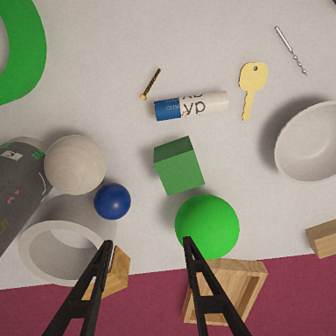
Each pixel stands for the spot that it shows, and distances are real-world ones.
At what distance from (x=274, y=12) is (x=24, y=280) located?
43.6 centimetres

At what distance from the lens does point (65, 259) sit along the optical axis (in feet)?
0.923

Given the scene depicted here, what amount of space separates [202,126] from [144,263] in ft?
0.673

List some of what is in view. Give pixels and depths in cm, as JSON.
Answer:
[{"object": "ball", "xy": [75, 165], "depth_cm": 18.9}, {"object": "bolt", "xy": [149, 85], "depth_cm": 20.9}, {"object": "block", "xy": [178, 166], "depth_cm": 21.1}, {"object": "key", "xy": [251, 83], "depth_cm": 21.4}, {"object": "battery", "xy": [192, 105], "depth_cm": 20.6}]

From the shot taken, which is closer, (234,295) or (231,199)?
(231,199)

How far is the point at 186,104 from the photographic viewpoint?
206mm

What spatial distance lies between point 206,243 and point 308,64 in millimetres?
183

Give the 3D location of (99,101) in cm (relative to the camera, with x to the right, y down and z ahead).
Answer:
(-6.6, -6.4, 21.7)

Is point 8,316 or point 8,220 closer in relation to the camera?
point 8,220

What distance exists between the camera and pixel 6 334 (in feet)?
1.276

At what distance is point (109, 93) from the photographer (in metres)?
0.215

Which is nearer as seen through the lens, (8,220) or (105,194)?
(8,220)

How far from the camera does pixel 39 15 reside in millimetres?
184

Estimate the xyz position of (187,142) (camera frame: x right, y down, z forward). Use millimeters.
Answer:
(18, -24, 223)

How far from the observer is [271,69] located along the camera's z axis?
213mm

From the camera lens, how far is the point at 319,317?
0.388 m

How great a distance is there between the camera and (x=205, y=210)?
224mm

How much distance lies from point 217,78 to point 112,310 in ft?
1.211
